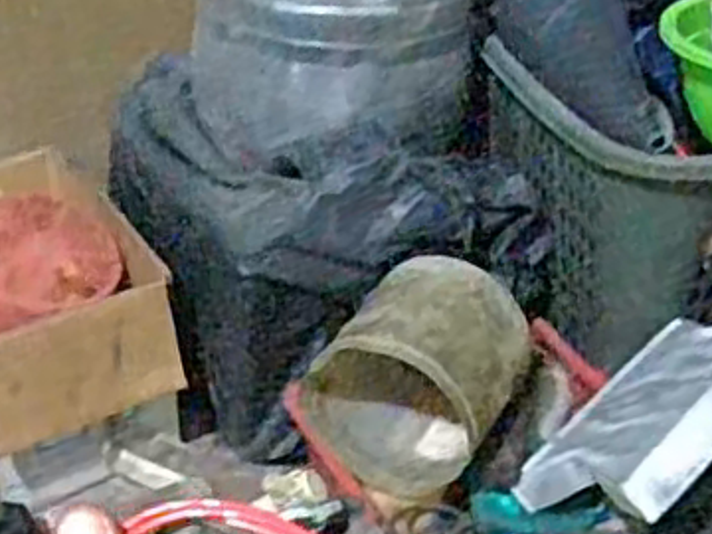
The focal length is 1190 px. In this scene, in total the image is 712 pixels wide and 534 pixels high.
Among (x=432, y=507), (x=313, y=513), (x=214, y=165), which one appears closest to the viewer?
(x=313, y=513)

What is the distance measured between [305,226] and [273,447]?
0.692ft

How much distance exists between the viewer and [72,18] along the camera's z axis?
112.5cm

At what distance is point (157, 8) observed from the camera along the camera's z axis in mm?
1158

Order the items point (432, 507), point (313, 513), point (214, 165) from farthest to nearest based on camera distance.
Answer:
point (214, 165) → point (432, 507) → point (313, 513)

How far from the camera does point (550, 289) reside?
104.6cm

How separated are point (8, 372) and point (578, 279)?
47.9 cm

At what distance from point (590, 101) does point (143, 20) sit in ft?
1.48

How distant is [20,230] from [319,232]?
289 millimetres

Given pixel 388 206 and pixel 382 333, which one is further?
pixel 388 206

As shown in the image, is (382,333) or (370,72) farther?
(370,72)

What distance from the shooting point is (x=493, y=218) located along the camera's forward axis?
1047mm

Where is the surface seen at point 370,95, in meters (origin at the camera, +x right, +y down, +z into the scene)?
(0.012, -0.142, 0.981)

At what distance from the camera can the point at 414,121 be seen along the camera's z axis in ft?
3.18

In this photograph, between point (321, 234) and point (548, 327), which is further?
point (548, 327)

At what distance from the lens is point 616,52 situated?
38.62 inches

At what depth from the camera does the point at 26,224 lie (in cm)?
105.8

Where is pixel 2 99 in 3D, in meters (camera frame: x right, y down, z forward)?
(-0.337, -0.159, 1.116)

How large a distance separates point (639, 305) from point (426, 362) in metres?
0.24

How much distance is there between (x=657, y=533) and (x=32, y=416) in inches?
18.82

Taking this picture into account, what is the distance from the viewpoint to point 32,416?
93.3 cm

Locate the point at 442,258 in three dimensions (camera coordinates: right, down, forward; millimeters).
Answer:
(67, -7, 937)

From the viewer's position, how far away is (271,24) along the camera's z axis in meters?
0.98
